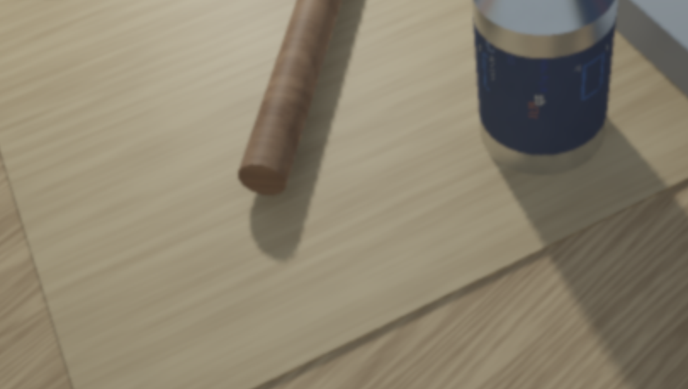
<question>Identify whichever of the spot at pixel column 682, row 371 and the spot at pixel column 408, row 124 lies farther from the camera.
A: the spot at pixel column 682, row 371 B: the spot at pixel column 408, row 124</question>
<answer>B: the spot at pixel column 408, row 124</answer>
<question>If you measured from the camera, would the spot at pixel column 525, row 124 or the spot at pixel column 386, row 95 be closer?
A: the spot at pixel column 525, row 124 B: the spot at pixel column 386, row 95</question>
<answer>A: the spot at pixel column 525, row 124</answer>
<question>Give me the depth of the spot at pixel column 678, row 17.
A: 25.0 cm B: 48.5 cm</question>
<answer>B: 48.5 cm</answer>
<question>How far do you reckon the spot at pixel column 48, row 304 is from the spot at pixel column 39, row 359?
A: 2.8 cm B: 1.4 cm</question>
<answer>A: 2.8 cm</answer>
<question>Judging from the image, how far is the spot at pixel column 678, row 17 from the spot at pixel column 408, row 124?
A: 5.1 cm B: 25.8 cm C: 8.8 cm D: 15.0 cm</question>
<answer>D: 15.0 cm</answer>
